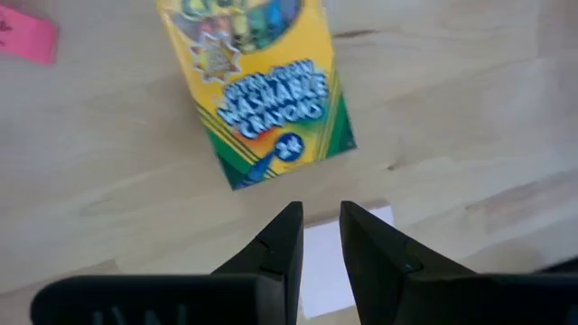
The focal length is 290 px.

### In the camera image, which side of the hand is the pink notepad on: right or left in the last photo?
left

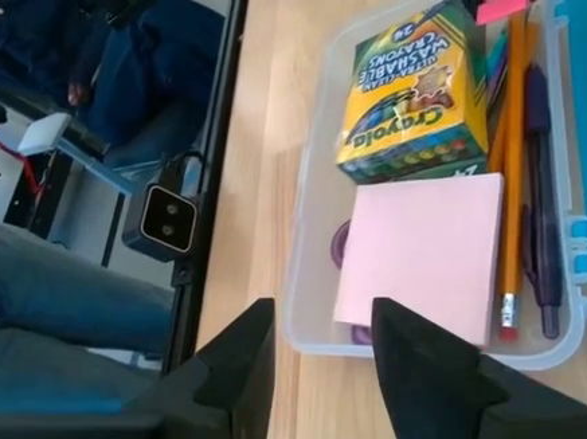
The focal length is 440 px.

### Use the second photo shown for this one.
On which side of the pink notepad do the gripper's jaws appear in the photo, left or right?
left

